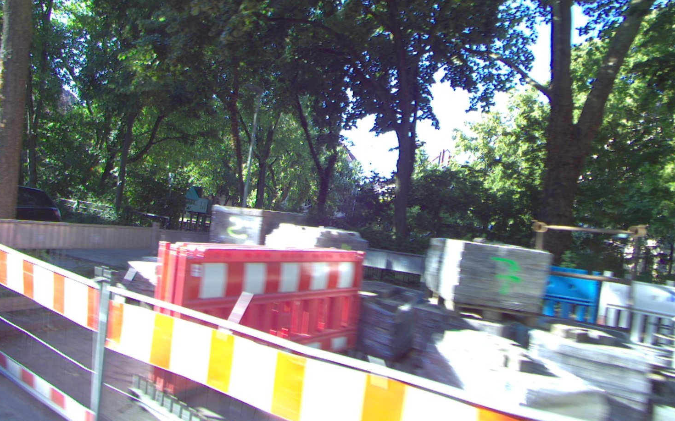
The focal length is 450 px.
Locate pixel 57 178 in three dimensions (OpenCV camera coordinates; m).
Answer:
(-13.38, -1.46, 21.11)

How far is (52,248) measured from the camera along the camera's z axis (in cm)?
482

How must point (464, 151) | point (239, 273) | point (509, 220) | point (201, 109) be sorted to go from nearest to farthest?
point (239, 273), point (509, 220), point (201, 109), point (464, 151)

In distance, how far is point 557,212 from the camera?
11215mm

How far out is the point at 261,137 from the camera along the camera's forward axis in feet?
110

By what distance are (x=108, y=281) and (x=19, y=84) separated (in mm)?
2506

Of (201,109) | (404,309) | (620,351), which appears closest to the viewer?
(620,351)

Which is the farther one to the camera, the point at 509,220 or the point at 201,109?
the point at 201,109

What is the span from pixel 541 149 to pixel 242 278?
12076 mm

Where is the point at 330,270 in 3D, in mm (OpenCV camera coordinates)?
(-66, 568, 4378)

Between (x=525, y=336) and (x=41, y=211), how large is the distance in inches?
394

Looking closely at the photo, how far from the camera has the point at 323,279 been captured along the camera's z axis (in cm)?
425

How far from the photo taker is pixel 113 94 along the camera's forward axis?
49.8 feet

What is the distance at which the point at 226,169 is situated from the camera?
62.3 metres

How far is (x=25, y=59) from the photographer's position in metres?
5.27

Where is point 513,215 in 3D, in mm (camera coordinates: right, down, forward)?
(4995, 145, 13132)

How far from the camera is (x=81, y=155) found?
72.6 feet

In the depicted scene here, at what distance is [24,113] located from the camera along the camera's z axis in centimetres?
534

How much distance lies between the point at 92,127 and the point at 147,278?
18486 millimetres

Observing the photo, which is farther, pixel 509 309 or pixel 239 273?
pixel 509 309

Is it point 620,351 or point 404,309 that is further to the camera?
point 404,309

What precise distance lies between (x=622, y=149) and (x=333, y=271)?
10815 mm

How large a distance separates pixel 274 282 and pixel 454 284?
5.72ft
